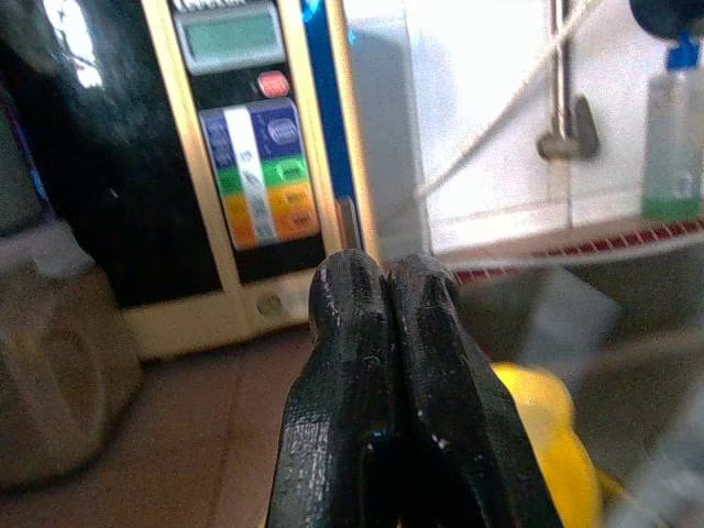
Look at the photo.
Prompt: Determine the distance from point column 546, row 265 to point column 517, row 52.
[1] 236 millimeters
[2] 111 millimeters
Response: [1]

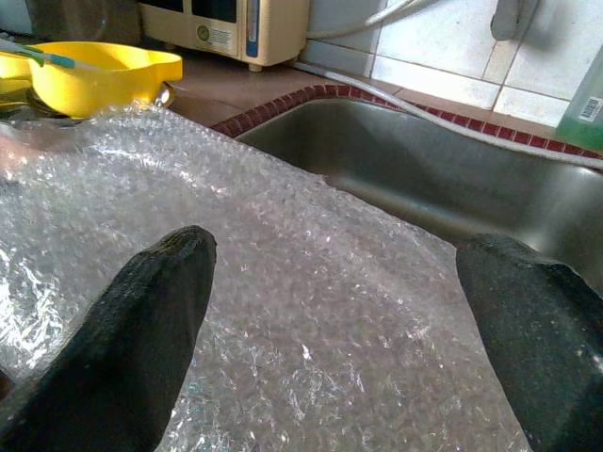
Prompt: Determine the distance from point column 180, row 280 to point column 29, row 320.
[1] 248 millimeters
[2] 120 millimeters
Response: [2]

